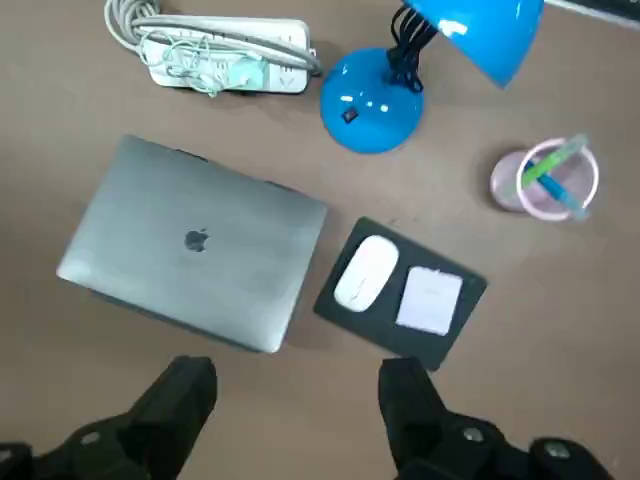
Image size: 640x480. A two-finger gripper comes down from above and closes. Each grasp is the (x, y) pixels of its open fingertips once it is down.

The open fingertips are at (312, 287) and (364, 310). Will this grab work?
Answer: No

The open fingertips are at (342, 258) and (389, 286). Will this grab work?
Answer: Yes

